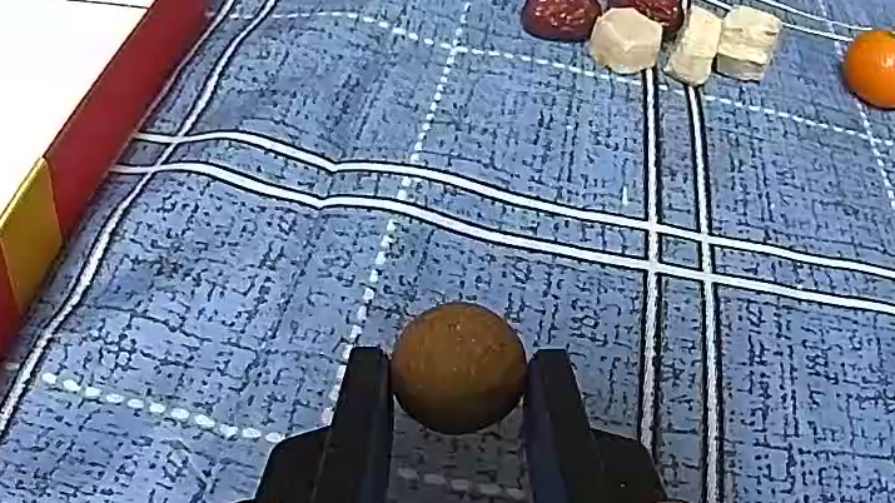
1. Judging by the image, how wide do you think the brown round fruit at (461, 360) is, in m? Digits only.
0.020
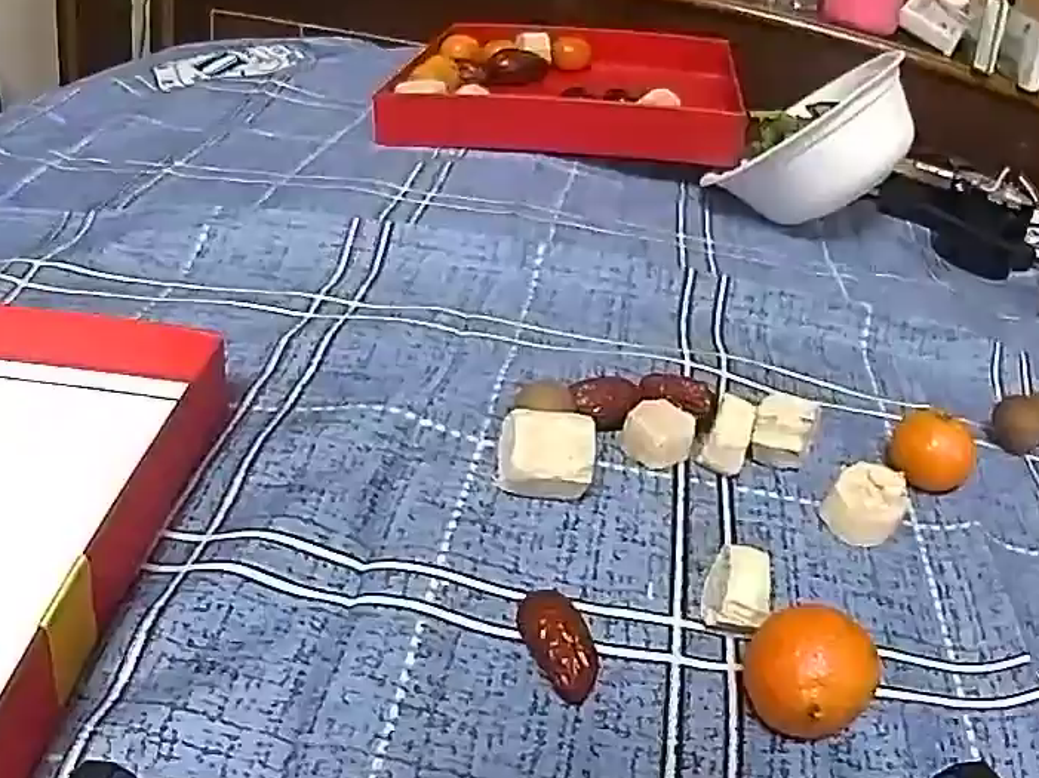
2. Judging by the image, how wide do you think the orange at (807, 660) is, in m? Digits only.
0.034
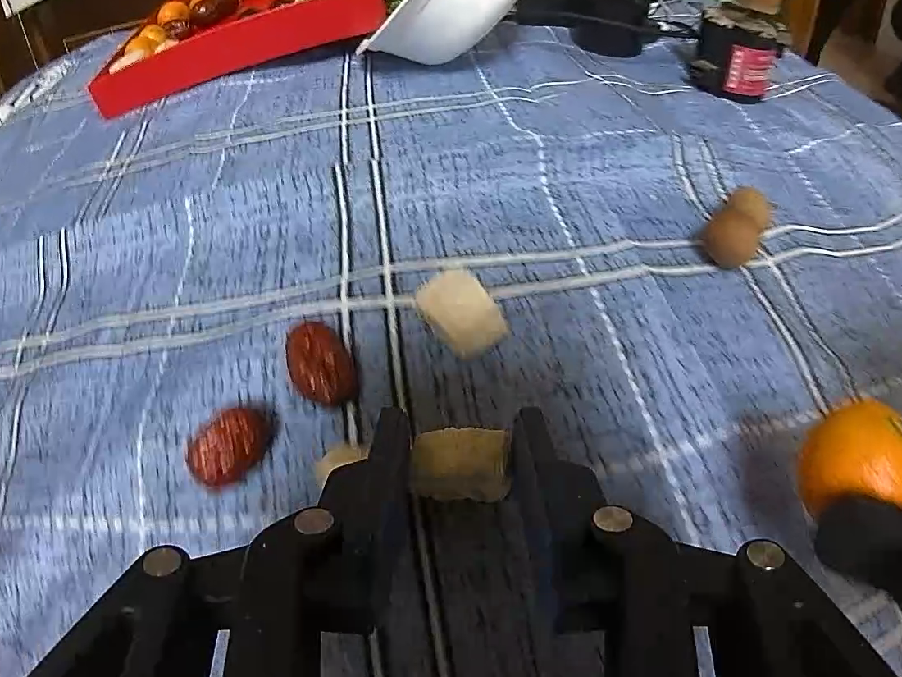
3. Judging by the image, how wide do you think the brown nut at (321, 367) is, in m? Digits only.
0.019
